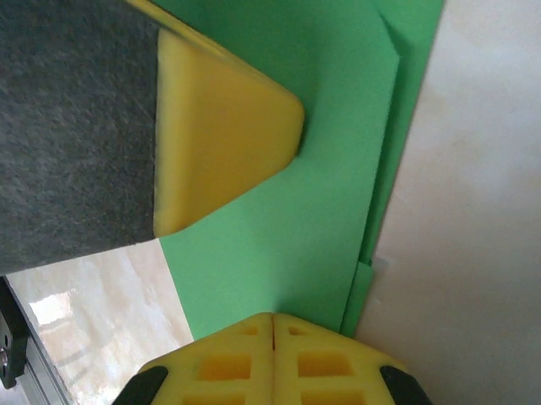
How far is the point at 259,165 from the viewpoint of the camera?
0.228ft

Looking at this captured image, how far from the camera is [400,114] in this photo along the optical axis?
0.222ft

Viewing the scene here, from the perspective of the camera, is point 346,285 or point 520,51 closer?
point 520,51

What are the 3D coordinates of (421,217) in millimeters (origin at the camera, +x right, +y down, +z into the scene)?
(31, 2, 68)

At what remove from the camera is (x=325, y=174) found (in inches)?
3.12

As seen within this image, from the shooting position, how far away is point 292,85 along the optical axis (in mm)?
81

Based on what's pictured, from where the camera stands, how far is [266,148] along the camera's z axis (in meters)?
0.069

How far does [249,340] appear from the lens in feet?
0.245

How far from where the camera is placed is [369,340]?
0.078m

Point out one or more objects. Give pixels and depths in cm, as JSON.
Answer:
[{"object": "paper", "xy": [287, 236], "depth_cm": 8.9}]

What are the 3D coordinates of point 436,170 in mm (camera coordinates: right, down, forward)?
(33, -7, 66)

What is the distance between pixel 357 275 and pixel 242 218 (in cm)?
3.7

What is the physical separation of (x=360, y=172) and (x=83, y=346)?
18.4 cm

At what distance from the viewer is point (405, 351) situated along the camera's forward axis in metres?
0.073

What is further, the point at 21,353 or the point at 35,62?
the point at 21,353

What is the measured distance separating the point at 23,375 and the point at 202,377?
0.280 metres

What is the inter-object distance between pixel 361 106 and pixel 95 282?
0.152 meters
